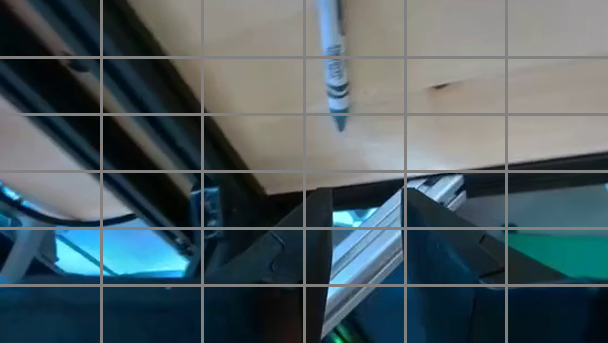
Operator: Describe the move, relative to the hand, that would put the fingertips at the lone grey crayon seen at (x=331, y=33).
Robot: The fingertips will meet the lone grey crayon seen at (x=331, y=33) after a gripper-frame move of 1.2 centimetres left, 4.7 centimetres up and 4.2 centimetres forward.
